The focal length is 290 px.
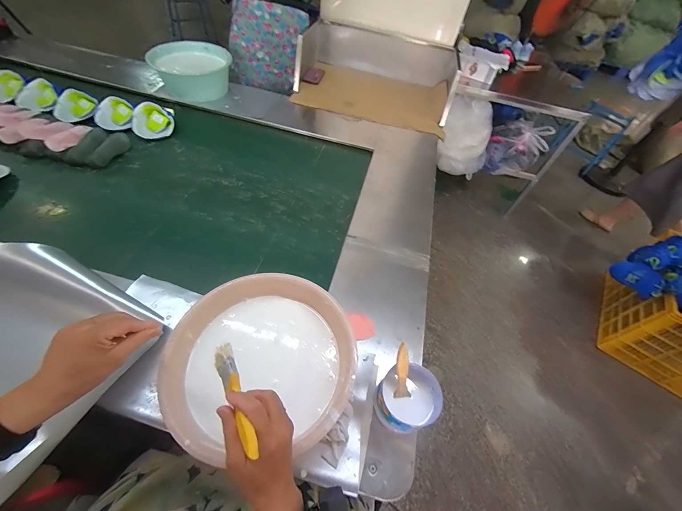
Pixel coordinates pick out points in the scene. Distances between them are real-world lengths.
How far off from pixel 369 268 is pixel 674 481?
1.832 meters

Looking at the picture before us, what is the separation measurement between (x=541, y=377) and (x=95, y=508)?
67.51 inches

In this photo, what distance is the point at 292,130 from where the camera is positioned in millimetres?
1171

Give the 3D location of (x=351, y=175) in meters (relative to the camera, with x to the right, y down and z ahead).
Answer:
(0.036, -0.291, 1.038)

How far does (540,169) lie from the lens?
1.895 m

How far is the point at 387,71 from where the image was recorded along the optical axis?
1.571 metres

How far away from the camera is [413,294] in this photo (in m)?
0.735

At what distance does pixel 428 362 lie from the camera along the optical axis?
4.528 feet

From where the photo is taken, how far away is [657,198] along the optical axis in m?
1.852

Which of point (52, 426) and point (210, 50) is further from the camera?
point (210, 50)

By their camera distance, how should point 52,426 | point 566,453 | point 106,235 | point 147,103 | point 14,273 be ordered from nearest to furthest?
point 52,426, point 14,273, point 106,235, point 147,103, point 566,453

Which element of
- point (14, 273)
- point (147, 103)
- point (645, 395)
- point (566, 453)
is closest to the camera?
point (14, 273)

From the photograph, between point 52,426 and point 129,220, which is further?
point 129,220

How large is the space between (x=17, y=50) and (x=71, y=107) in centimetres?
76.1

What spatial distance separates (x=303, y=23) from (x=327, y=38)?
22.1 centimetres

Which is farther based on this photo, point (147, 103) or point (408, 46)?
point (408, 46)

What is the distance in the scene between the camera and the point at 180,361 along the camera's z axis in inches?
18.60

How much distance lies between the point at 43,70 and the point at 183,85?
2.545 feet

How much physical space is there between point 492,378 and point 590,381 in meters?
0.641

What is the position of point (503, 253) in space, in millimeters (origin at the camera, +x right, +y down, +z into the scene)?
(1107, -14, 1953)

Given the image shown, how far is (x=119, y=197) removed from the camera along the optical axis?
85.9 cm

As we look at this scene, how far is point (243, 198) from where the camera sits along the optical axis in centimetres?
92.9

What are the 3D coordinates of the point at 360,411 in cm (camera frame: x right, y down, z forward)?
(3.8, 29.7, 54.5)
